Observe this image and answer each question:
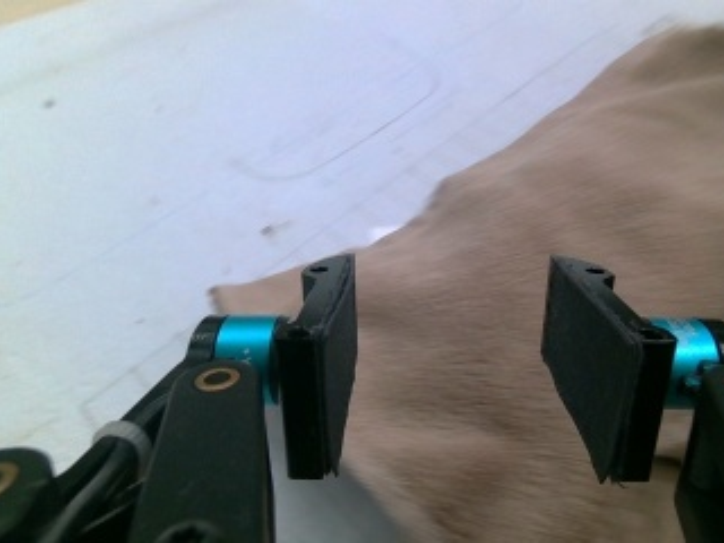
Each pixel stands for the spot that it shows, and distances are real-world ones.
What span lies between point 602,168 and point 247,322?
19.5 centimetres

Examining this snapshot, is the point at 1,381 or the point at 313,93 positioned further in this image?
the point at 313,93

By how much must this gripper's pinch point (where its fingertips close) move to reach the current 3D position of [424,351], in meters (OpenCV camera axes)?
(0.004, 0.023, 0.072)

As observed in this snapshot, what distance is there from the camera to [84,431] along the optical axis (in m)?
0.176

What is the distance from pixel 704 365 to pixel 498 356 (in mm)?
110

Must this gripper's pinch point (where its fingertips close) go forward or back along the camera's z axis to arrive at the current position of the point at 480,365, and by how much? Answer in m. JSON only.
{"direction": "forward", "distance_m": 0.066}

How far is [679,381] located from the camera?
0.072 meters

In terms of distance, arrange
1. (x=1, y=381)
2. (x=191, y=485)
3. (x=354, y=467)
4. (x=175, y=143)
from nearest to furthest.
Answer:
1. (x=191, y=485)
2. (x=354, y=467)
3. (x=1, y=381)
4. (x=175, y=143)

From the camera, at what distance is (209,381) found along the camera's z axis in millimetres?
69

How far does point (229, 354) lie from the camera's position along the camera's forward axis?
7.9cm

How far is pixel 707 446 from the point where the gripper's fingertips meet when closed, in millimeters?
59

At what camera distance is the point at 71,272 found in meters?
0.215

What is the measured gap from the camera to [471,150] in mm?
266

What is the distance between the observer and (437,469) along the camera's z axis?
0.158 metres

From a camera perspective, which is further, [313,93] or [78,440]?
[313,93]

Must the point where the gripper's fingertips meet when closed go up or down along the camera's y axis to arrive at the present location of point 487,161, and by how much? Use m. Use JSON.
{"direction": "up", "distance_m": 0.065}

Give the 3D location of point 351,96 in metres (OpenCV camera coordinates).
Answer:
(-0.005, -0.104, 0.293)

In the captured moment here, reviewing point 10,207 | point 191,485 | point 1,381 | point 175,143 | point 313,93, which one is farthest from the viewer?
point 313,93

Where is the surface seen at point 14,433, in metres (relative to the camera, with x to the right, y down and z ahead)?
(-0.116, 0.055, 0.175)

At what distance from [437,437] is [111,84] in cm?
26.8

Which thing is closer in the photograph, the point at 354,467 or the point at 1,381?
the point at 354,467

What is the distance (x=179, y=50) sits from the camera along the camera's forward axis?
31.7 cm

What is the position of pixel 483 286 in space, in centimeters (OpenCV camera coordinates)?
(4.9, 0.6, 19.4)

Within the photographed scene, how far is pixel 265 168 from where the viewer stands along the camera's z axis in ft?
0.836

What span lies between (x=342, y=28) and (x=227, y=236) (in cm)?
19.5

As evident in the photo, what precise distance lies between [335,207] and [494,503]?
147mm

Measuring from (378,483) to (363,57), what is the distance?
0.858 feet
